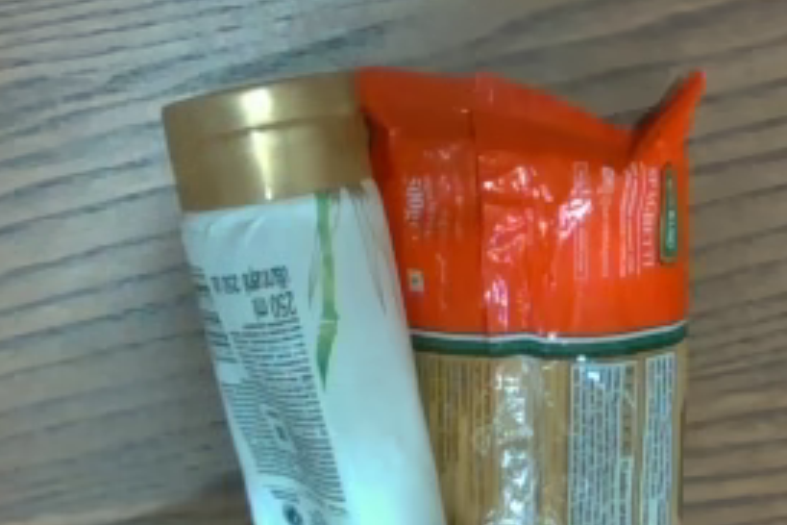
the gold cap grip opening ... 0.025 metres
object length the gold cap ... 0.045 metres
